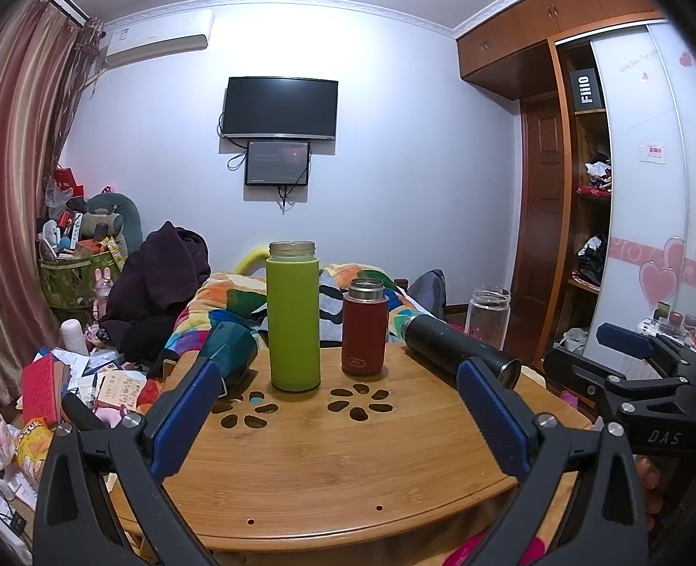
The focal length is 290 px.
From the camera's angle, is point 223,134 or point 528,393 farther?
point 223,134

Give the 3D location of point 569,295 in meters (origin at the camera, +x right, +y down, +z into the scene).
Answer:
(1.355, 0.082, 1.345)

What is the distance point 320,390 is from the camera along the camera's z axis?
345mm

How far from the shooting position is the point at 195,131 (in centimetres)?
150.3

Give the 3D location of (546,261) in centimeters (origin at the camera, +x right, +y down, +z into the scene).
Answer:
(171.7, -17.5, 202.2)

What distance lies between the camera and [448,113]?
6.323ft

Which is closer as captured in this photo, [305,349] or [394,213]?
[305,349]

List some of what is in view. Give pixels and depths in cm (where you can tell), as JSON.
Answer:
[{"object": "wooden wardrobe", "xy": [585, 188]}, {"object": "green basket", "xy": [76, 276]}, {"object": "multicoloured quilt", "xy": [229, 298], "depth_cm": 86.8}, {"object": "black FiiO box", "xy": [586, 90]}, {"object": "black TV", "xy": [280, 106], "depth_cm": 155.8}, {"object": "small monitor", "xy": [278, 163], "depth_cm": 166.0}]

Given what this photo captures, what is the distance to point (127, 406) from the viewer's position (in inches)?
18.52

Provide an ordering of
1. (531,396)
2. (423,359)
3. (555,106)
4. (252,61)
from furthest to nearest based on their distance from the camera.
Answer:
(555,106) > (252,61) > (423,359) > (531,396)

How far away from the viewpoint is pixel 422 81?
1797 millimetres

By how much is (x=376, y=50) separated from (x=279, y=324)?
2273 millimetres

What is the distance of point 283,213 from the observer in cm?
183.2

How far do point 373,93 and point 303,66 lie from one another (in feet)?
1.782

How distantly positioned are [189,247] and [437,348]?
1003mm

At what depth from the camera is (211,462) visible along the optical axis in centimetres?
20.3

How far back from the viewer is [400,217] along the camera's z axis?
2050 millimetres

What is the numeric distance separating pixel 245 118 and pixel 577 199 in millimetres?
2079
